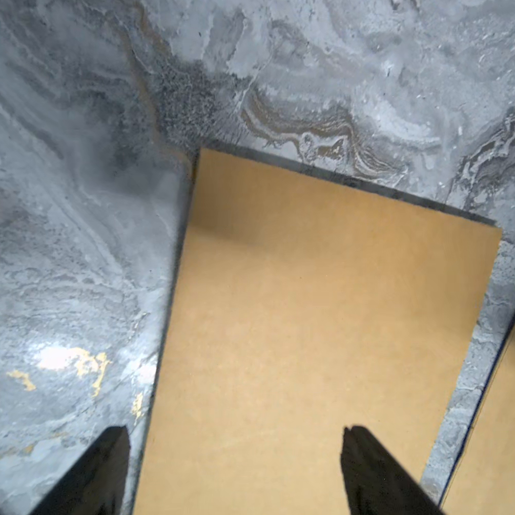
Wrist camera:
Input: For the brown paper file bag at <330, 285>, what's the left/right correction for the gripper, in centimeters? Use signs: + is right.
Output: 4.4
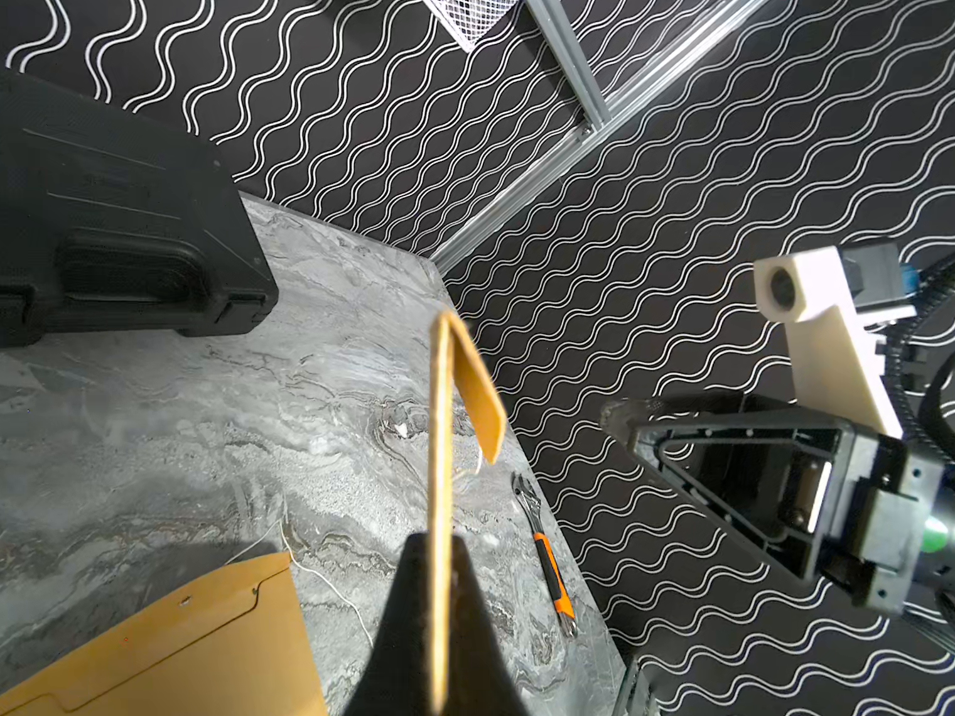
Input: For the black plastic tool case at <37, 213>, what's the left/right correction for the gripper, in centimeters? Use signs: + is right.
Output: -24.1
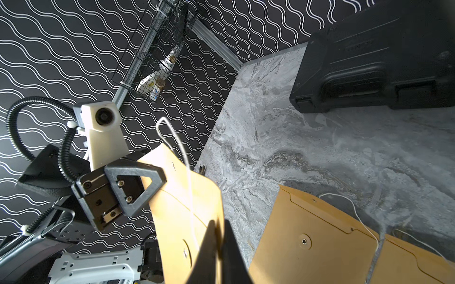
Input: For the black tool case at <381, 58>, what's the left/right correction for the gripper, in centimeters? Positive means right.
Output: 25.7
